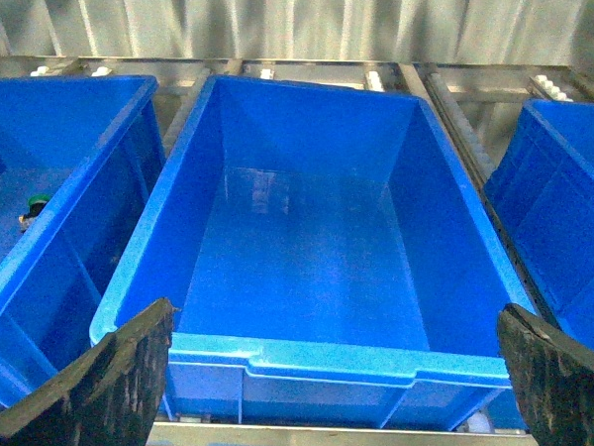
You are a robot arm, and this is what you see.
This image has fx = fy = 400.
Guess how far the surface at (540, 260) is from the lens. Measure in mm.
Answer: 535mm
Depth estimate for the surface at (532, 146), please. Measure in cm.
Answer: 56.9cm
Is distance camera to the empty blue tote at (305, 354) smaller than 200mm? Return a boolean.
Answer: False
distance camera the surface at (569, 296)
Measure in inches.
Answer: 18.8in
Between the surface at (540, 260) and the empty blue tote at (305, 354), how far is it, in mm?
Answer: 417mm
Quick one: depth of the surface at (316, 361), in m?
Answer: 0.273m
